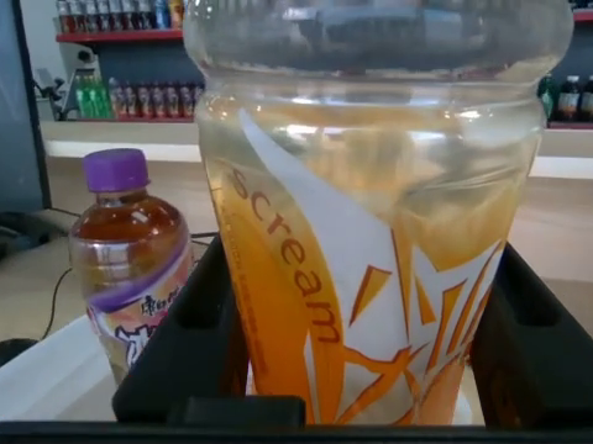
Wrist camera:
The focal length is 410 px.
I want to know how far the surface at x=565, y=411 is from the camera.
6.0 cm
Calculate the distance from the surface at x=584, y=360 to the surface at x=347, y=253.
4.7 cm
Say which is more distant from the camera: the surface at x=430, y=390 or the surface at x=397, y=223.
the surface at x=430, y=390
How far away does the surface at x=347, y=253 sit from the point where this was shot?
6.6 cm
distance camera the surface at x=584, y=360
6.8 cm
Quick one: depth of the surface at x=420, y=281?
6.9 cm
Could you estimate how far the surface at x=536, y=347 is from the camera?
7.1 cm
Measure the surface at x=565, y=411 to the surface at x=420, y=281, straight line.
3.0 cm
